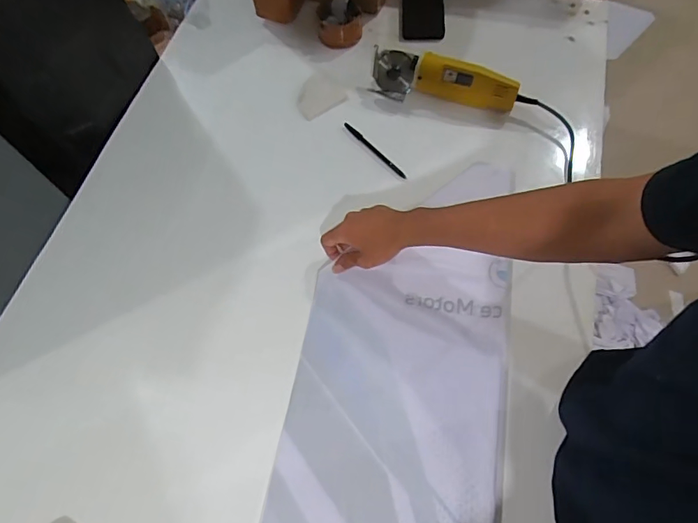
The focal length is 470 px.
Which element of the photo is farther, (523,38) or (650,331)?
(650,331)

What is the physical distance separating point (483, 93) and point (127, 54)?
1.954ft

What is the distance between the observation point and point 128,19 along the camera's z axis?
31.46 inches

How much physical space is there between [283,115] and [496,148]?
35.9 cm

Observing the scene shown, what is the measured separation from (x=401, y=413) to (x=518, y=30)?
725 mm

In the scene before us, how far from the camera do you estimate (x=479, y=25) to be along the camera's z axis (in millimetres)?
855

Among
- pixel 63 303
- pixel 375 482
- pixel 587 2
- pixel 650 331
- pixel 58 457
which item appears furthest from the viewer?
pixel 650 331

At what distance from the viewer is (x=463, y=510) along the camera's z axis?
0.518 metres

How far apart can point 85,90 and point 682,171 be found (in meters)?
0.836

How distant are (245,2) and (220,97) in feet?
0.811

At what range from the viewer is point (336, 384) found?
22.89 inches

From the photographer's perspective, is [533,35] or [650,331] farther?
[650,331]

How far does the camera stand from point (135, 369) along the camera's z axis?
24.91 inches

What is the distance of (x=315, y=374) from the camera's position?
0.589 m

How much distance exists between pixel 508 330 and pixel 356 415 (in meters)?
0.222

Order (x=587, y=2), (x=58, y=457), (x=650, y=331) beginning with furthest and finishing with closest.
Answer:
1. (x=650, y=331)
2. (x=587, y=2)
3. (x=58, y=457)

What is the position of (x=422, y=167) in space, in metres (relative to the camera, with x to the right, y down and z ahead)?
(0.118, -0.148, 0.733)

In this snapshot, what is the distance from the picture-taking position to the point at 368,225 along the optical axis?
0.582 metres

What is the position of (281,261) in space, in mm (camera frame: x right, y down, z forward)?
(-98, 1, 692)

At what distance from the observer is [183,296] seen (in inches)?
26.81

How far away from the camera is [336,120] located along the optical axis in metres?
0.785

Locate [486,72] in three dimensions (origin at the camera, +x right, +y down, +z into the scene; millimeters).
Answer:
(225, -309, 749)

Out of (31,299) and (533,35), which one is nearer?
(31,299)
